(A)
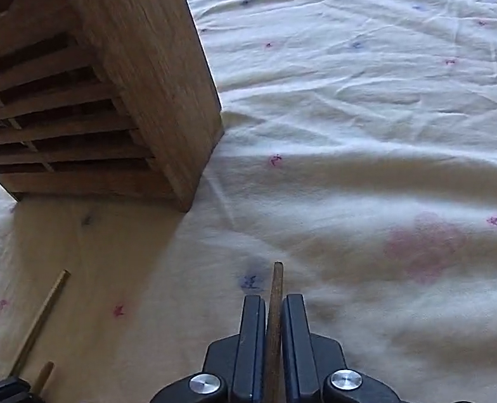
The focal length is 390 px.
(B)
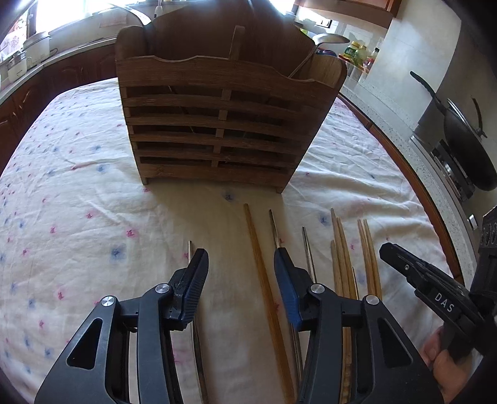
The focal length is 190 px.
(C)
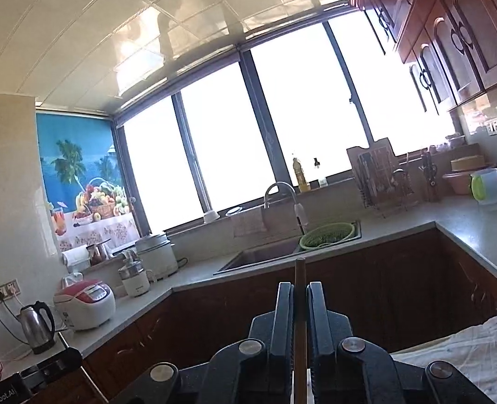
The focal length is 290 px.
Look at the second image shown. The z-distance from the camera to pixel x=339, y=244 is 16.8 centimeters.
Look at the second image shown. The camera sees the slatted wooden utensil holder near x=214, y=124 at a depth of 12.4 centimeters.
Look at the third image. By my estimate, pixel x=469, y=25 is 61.6 centimeters from the camera.
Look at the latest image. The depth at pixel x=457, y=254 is 81.0 centimeters.
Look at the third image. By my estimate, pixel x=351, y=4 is 161.9 centimeters from the camera.
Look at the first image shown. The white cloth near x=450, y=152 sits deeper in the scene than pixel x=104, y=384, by 2.2 centimeters.
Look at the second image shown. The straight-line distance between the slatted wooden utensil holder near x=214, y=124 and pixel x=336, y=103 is 47.7 centimeters.
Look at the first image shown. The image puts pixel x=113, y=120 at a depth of 14.2 centimeters.
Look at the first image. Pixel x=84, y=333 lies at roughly 14.9 centimeters from the camera.
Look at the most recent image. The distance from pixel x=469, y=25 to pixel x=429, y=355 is 101.8 centimeters.
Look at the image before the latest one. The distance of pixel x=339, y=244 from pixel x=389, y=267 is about 8.5 centimeters.
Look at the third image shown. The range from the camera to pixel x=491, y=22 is 48.9 centimeters.
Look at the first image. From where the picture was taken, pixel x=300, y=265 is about 14.3 centimeters away.
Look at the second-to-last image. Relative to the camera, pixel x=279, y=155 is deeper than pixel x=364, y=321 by 10.0 centimeters.
